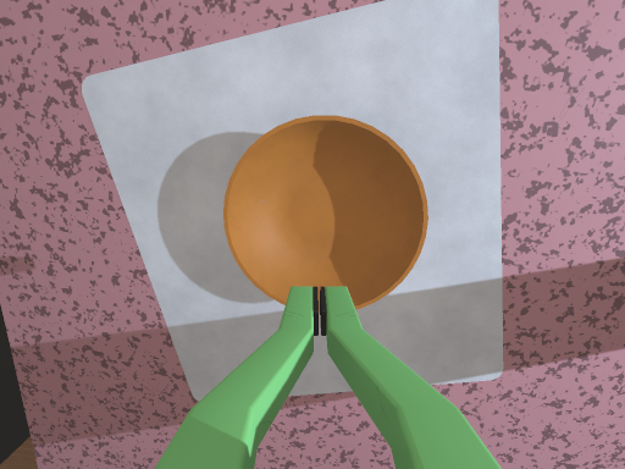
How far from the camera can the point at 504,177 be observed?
23.2cm

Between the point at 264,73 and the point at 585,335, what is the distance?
34.6cm

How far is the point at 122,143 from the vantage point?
250 millimetres

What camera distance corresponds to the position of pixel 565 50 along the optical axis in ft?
0.671

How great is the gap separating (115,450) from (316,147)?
1.387 ft

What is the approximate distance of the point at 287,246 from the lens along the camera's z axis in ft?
0.840

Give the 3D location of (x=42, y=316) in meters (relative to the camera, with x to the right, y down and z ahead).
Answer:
(-0.278, 0.085, 0.311)

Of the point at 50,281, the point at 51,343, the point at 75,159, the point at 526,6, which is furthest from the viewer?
the point at 51,343

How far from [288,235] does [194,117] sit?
0.119 metres

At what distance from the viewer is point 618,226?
23.5 cm

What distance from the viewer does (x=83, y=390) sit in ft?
1.103

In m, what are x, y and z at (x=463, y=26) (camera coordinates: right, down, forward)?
(0.102, -0.141, 0.205)

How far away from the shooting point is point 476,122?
222mm

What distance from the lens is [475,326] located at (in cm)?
27.0

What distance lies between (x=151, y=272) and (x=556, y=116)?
1.159 ft

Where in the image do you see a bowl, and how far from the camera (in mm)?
(326, 209), 247 mm

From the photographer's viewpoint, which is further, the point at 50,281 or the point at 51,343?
the point at 51,343

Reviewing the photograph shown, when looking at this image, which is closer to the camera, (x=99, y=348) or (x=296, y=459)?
(x=99, y=348)
